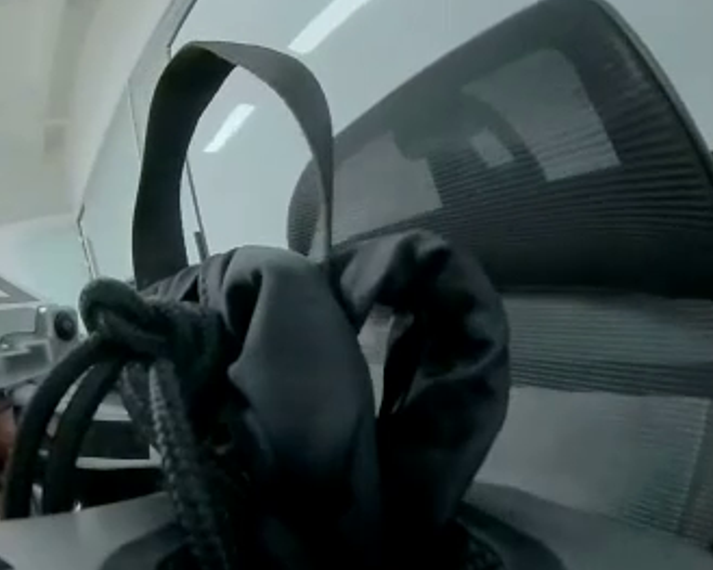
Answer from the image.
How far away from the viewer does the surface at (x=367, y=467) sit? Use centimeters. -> around 7.2 cm
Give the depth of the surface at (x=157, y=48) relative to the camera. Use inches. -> around 52.1 in
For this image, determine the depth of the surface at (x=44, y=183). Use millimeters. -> around 3134 mm
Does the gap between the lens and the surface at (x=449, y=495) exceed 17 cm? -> no
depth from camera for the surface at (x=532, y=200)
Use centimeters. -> around 19.7 cm
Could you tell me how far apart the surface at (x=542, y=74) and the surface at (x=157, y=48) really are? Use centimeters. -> around 195.6 cm
